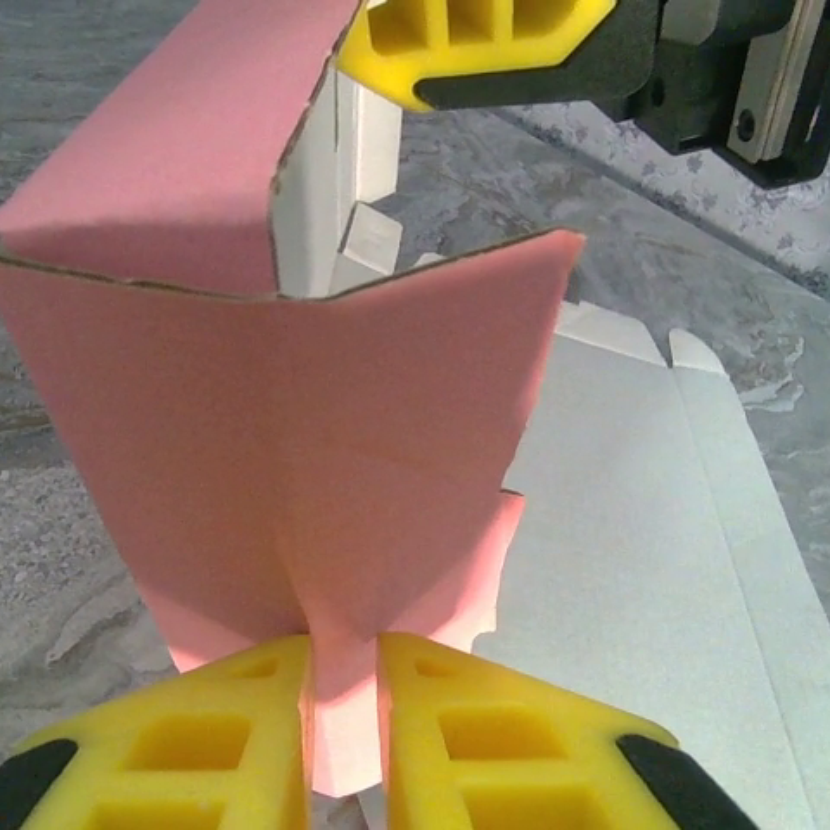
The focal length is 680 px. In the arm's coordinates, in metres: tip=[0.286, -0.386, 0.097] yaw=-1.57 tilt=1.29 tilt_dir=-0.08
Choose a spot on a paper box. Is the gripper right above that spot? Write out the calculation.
Paper box: pixel (275, 450)
Where the gripper would land: (343, 671)
Offset right in the picture ~ -0.018 m
Offset up in the picture ~ 0.000 m
Picture right, in the arm's axes = (cos(yaw), sin(yaw)) = (cos(-1.57), sin(-1.57)) = (0.001, -1.000)
Picture up, in the arm's axes = (-sin(yaw), cos(yaw)) = (1.000, 0.001)
Move = offset right * picture right + offset up * picture up = -0.018 * (0.001, -1.000) + 0.000 * (1.000, 0.001) = (0.000, 0.018) m
Target = tip + move = (0.286, -0.386) + (0.000, 0.018) = (0.286, -0.368) m
Distance to move = sqrt(0.000**2 + 0.018**2) = 0.018 m
Lined up (within 0.02 m)? 0.018 < 0.02, so yes
